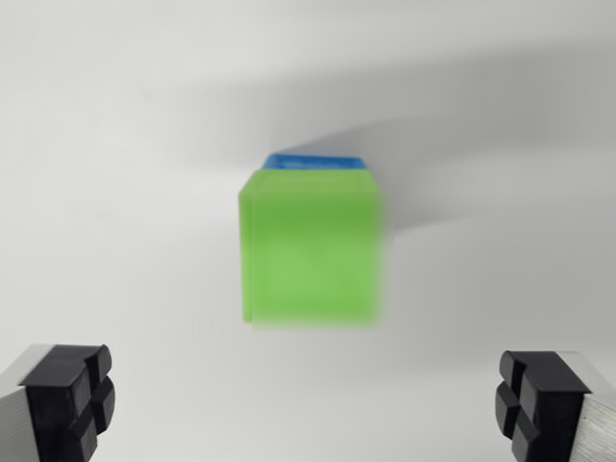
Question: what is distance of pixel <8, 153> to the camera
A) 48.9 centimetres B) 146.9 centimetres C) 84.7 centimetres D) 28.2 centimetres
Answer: D

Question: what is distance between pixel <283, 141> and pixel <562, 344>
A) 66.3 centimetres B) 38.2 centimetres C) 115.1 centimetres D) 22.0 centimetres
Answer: D

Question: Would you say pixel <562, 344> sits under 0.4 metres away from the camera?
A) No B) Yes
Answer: B

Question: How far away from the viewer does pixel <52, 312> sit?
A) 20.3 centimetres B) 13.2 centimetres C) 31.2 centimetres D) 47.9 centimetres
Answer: C

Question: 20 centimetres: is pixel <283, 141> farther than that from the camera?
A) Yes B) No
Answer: A

